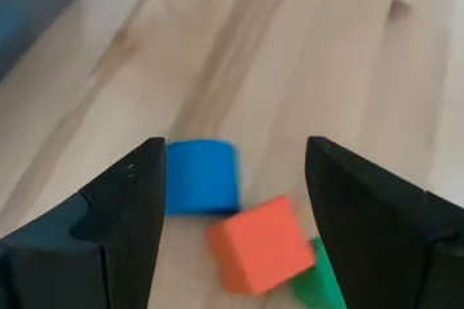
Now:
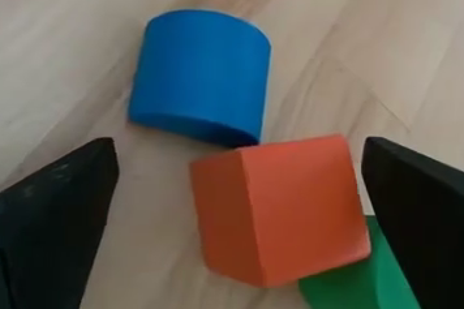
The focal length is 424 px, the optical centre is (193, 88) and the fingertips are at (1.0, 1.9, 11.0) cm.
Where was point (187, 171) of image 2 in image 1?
[203, 236]
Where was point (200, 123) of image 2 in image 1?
[203, 209]
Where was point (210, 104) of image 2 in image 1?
[205, 197]
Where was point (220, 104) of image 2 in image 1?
[211, 195]
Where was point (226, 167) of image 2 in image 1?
[221, 231]
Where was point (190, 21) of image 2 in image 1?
[179, 150]
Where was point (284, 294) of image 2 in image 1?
[282, 297]
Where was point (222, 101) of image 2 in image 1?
[211, 193]
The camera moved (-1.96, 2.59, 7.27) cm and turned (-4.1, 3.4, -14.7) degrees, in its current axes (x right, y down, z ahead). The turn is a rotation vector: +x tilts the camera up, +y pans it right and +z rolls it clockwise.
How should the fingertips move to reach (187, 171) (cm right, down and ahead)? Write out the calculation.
Same point in image 1: (203, 236)
Lens distortion: small
Corrected for the turn = (203, 236) rotated by (4.1, -3.4, 14.7) degrees = (145, 198)
Parallax in x = 145 - 187 = -42 px
Pixels from centre = 145 - 193 = -48 px
Depth = (focal length * move right - pixels from centre * move ahead) / parallax = (424 * (-1.96) - (-48) * 7.27) / (-42) = (-831.04 - (-348.96)) / (-42) = -482.08 / (-42) = 11.5 cm
Right of the camera = (x - centre x) * depth / focal length = (187 - 193) * 11.5 / 424 = -0.2 cm
Down from the camera = (y - centre y) * depth / focal length = (171 - 88) * 11.5 / 424 = 2.3 cm
Offset = (right, down, depth) - fingertips = (-0.2, 2.3, 11.5) - (1.0, 1.9, 11.0) = (-1.2, 0.4, 0.5) cm
Between the fingers? yes
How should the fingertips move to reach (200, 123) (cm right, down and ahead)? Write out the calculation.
Same point in image 1: (203, 209)
Lens distortion: small
Corrected for the turn = (203, 209) rotated by (4.1, -3.4, 14.7) degrees = (151, 173)
Parallax in y = 173 - 123 = 50 px
Pixels from centre = 173 - 88 = 85 px
Depth = (focal length * move down - pixels from centre * move ahead) / parallax = (424 * 2.59 - 85 * 7.27) / 50 = (1098.16 - 617.95) / 50 = 480.21 / 50 = 9.6 cm
Right of the camera = (x - centre x) * depth / focal length = (200 - 193) * 9.6 / 424 = 0.2 cm
Down from the camera = (y - centre y) * depth / focal length = (123 - 88) * 9.6 / 424 = 0.8 cm
Offset = (right, down, depth) - fingertips = (0.2, 0.8, 9.6) - (1.0, 1.9, 11.0) = (-0.8, -1.1, -1.4) cm
Between the fingers? maybe
